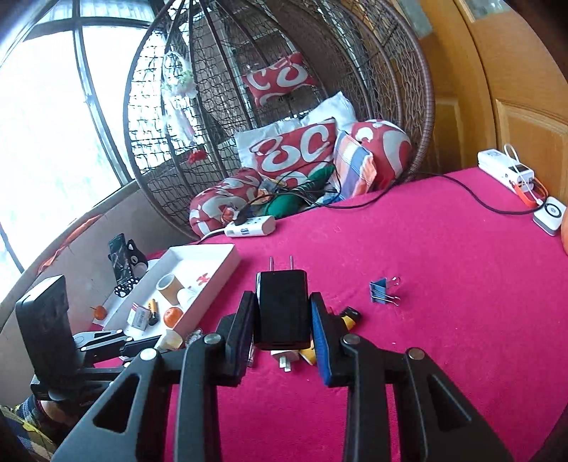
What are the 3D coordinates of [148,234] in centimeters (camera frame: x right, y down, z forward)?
(-55.5, -2.7, 79.2)

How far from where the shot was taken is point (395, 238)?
311mm

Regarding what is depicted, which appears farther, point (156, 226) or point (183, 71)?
point (156, 226)

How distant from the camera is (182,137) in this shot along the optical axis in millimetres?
679

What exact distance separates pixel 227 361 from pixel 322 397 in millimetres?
160

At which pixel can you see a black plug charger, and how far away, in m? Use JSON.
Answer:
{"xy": [282, 306], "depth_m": 0.112}

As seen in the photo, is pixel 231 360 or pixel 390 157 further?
pixel 390 157

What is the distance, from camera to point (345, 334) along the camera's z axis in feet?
0.272

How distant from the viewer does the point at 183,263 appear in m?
0.538

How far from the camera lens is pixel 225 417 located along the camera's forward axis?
0.184 m

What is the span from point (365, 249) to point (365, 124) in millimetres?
347

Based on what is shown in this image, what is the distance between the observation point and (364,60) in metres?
0.595

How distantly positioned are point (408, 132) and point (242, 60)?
0.829 m

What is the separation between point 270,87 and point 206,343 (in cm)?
103.5

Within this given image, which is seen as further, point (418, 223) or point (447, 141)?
point (447, 141)

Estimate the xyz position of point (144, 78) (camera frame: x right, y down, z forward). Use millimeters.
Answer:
(-523, -616, 530)

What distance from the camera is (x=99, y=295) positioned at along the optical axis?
0.534 meters

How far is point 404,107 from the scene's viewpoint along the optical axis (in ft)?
1.637
